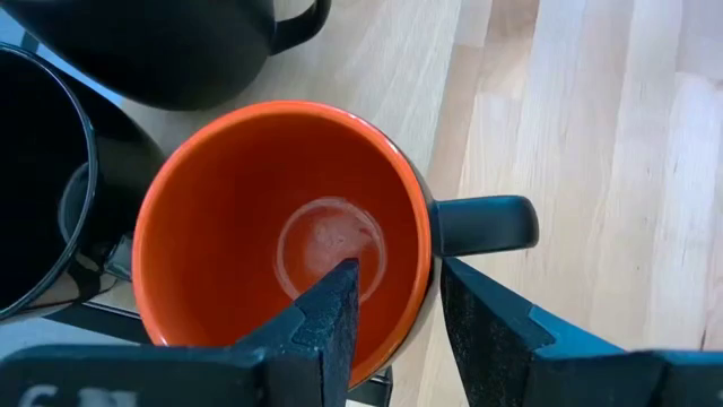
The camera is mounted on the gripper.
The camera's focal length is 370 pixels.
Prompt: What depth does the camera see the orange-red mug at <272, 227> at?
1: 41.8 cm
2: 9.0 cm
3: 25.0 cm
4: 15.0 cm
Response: 4

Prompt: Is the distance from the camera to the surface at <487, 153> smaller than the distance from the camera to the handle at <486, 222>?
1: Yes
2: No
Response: 2

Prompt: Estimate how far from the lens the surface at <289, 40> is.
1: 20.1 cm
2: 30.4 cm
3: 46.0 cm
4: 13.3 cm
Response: 1

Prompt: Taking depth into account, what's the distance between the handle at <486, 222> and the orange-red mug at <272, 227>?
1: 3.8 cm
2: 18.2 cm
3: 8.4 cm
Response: 3

